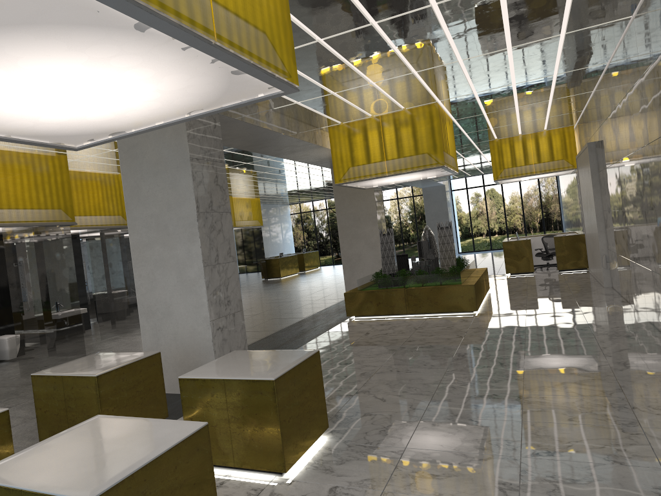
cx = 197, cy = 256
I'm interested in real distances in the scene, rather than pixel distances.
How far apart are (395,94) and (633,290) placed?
7.44m

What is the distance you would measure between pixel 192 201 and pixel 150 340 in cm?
287

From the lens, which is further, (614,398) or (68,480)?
(614,398)

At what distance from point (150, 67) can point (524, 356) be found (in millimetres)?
9307

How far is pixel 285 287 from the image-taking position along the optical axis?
3191cm

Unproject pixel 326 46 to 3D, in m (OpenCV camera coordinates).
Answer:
(2.30, -3.68, 9.66)

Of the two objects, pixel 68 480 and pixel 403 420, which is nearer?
pixel 68 480

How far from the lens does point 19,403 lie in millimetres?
11298

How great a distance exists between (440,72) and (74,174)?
38.0 ft

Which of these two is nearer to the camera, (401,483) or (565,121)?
(401,483)

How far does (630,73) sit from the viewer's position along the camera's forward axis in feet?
35.3

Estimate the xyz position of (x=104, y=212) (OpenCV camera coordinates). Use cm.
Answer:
(-328, -156, 1972)

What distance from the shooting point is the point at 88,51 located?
12.8ft

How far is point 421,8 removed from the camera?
8.38 metres

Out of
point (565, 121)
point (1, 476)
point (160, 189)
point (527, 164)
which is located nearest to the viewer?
point (1, 476)

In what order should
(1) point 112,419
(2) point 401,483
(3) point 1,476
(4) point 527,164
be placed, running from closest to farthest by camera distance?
(3) point 1,476, (1) point 112,419, (2) point 401,483, (4) point 527,164

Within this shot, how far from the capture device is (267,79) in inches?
197

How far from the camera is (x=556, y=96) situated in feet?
53.0

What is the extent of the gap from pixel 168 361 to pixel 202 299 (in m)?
1.49

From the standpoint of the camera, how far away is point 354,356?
11.8m

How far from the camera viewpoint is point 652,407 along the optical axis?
274 inches

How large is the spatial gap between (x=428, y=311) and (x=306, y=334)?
3654mm

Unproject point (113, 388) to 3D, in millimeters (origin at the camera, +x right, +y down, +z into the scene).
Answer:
(-1167, 1852, 7727)
